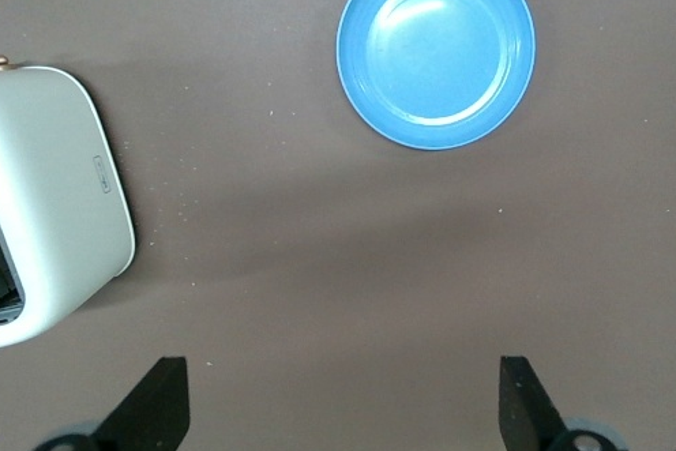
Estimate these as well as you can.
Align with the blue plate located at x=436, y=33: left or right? right
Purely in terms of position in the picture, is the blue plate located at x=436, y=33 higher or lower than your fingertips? higher
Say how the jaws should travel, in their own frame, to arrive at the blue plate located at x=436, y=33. right: 6.8 centimetres; up: 16.5 centimetres; forward: 38.5 centimetres
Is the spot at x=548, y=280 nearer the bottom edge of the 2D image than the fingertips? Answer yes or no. no
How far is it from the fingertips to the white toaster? roughly 36.0 centimetres
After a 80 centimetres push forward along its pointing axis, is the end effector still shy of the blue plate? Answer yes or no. no
